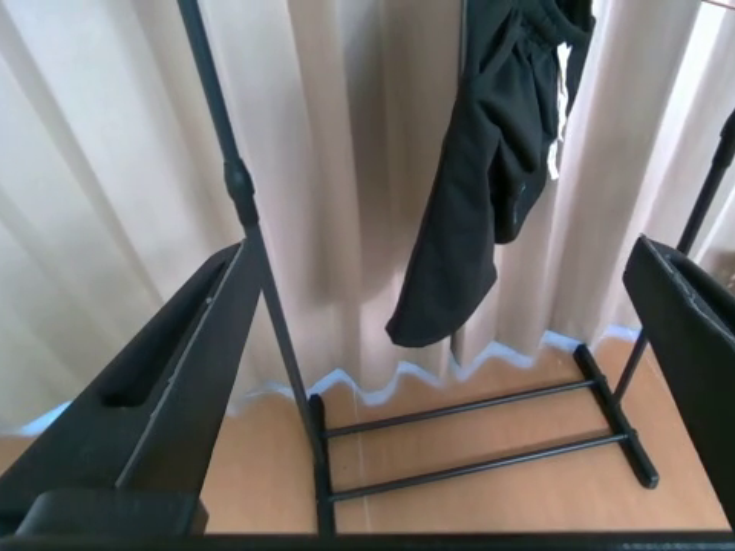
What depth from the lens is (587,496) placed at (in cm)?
114.3

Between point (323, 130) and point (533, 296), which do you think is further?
point (533, 296)

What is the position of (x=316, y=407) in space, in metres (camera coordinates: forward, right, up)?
(1.405, -0.140, -0.369)

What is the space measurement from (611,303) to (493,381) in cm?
39.1

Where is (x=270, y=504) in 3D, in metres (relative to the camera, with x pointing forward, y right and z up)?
(1.258, -0.239, -0.569)

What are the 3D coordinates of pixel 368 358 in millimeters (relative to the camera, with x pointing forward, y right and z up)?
(1321, 4, -220)

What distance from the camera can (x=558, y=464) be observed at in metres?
1.208

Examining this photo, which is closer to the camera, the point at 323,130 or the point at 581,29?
the point at 581,29

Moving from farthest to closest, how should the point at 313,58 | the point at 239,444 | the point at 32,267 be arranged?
the point at 239,444, the point at 32,267, the point at 313,58

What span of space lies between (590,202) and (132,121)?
0.941 metres

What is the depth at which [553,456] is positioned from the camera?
4.012 feet

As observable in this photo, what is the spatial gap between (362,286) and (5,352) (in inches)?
35.09

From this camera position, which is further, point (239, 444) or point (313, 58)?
point (239, 444)

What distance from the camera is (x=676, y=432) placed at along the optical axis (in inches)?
48.04

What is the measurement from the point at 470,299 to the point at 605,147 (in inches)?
22.73

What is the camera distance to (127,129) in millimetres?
892

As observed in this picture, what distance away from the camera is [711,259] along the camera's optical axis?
1.253 metres

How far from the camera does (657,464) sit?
3.848 feet

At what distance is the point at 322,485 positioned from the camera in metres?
1.223

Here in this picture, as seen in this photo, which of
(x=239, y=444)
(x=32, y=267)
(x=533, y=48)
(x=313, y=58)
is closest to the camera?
(x=533, y=48)

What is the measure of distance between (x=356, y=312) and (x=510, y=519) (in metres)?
0.601

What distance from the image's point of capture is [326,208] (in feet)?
3.382

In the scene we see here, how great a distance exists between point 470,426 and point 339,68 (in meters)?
0.949
